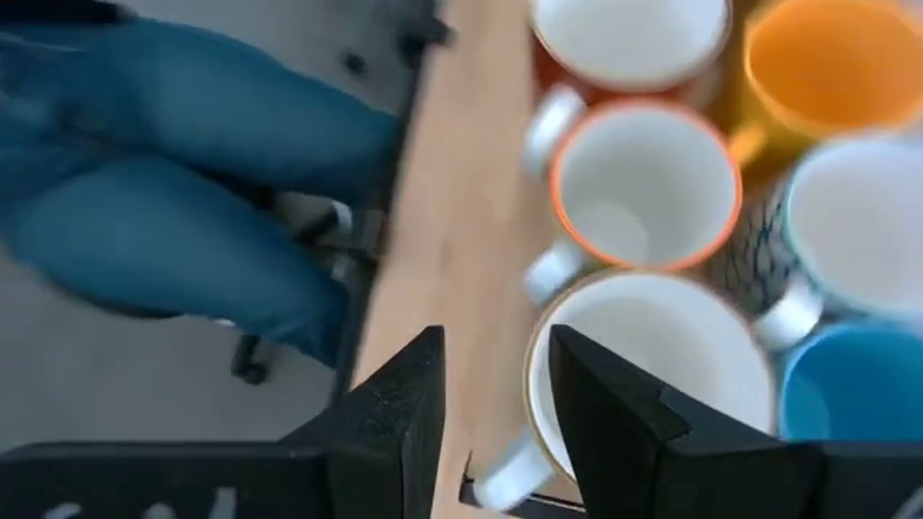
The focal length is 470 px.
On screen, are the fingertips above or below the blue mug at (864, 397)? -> above
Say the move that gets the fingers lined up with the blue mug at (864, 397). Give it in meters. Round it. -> right 0.19 meters, down 0.08 meters
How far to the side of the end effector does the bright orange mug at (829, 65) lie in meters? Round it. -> right 0.19 meters
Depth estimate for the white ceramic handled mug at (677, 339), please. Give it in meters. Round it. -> about 0.19 meters
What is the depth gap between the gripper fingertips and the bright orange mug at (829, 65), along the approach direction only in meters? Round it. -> about 0.18 meters
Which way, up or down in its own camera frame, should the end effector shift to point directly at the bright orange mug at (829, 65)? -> up
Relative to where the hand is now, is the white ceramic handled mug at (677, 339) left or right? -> right
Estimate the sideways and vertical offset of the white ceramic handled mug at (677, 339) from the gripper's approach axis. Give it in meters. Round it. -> right 0.08 meters, down 0.04 meters
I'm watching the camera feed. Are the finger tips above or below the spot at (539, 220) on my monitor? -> below
